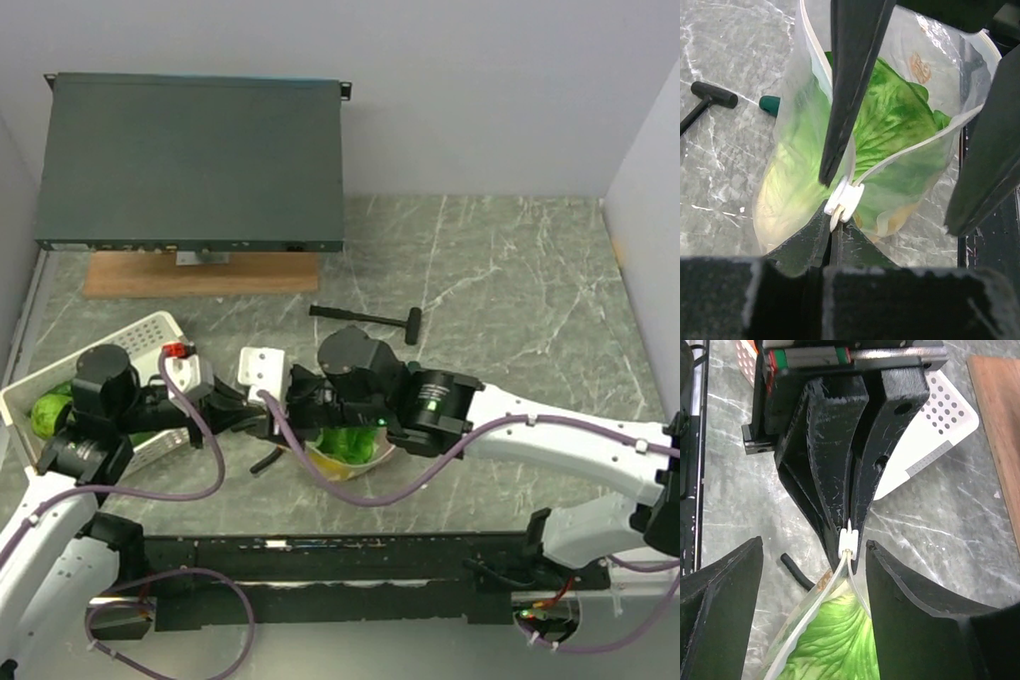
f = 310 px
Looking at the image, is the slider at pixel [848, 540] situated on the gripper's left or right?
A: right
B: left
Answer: A
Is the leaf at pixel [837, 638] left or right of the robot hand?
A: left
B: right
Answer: B
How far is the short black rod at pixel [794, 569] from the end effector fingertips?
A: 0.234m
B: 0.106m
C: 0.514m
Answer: A
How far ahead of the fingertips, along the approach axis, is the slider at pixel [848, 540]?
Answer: 0.014m.
